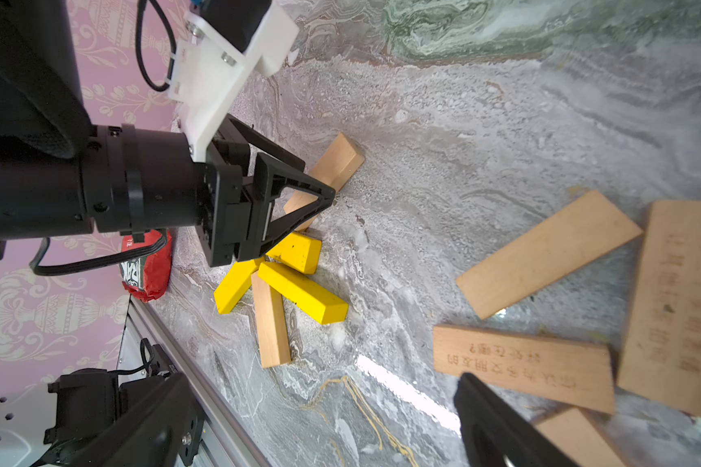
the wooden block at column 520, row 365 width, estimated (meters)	0.027
